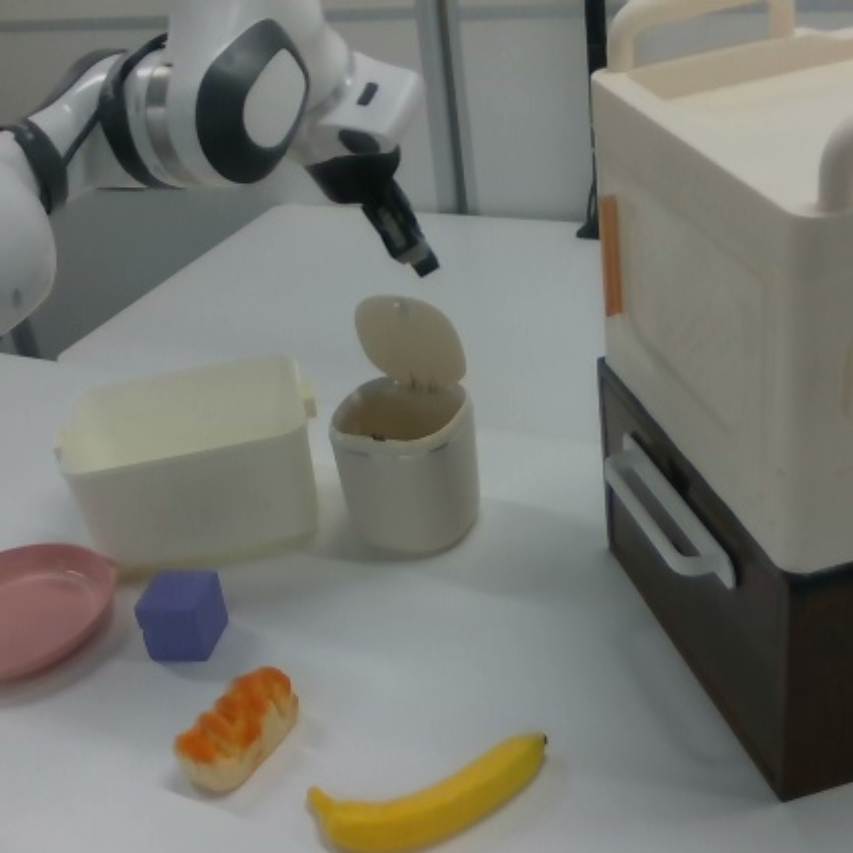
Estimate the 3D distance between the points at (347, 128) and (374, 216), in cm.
10.7
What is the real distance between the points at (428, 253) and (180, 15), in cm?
33.3
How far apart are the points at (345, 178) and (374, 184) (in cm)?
2.5
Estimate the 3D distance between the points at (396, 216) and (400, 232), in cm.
1.6
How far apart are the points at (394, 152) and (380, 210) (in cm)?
4.8
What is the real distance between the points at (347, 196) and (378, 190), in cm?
2.5
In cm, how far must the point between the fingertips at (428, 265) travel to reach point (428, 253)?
2.1
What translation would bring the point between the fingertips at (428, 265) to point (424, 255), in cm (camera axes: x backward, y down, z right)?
2.9, -0.4, -0.4
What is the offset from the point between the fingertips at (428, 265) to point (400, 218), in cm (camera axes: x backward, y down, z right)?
8.6, -2.4, -2.4
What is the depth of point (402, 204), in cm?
103.4
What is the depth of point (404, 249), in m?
1.02
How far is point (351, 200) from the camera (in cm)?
99.8
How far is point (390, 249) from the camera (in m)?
1.01
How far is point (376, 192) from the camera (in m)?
0.99
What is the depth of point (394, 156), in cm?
99.3
